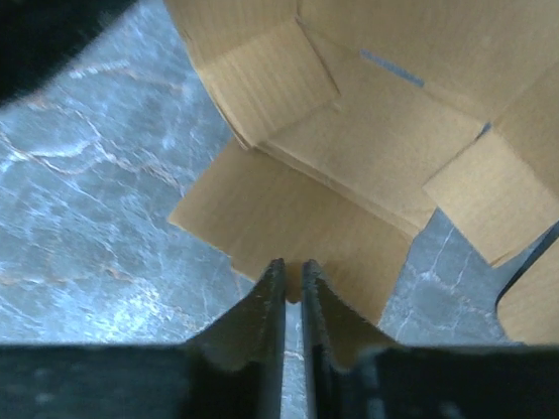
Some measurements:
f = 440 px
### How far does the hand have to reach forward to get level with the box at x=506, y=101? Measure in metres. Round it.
Estimated 0.05 m.

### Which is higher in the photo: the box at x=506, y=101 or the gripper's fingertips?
In the photo, the box at x=506, y=101 appears higher than the gripper's fingertips.

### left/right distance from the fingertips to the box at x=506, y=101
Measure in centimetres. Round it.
8 cm right or so.

